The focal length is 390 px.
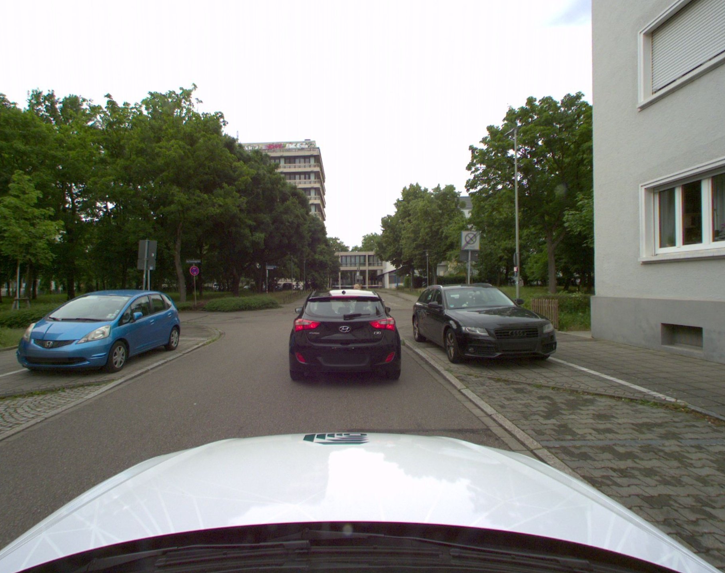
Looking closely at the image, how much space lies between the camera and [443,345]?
25.9 feet

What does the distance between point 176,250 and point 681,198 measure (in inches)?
1001

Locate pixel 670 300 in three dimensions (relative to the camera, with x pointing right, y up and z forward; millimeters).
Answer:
(5646, -260, 7745)

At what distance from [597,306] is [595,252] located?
1.27 meters

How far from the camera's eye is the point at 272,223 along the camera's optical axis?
32763mm

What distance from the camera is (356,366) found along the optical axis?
5.66 metres

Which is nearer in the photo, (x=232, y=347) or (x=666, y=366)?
(x=666, y=366)

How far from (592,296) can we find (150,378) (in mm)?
9900

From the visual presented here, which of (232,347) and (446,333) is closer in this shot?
(446,333)

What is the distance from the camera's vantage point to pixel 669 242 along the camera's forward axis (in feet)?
27.1

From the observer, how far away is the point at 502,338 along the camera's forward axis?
6677 millimetres

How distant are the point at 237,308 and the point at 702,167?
2244cm

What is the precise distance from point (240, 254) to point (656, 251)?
91.8 feet

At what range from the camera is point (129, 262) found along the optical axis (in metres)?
29.6

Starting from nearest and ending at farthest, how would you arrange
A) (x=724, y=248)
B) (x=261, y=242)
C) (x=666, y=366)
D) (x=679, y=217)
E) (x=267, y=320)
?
(x=666, y=366), (x=724, y=248), (x=679, y=217), (x=267, y=320), (x=261, y=242)

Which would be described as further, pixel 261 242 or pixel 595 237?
pixel 261 242

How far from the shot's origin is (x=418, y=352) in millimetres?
8509

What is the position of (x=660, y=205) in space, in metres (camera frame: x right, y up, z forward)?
(5.88, 1.61, 8.33)

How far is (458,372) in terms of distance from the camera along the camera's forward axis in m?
6.57

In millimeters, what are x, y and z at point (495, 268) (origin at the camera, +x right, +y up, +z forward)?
(17509, 2342, 54156)

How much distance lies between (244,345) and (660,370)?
8648 mm

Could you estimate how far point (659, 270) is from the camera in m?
8.05

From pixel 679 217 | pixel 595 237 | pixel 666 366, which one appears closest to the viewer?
pixel 666 366
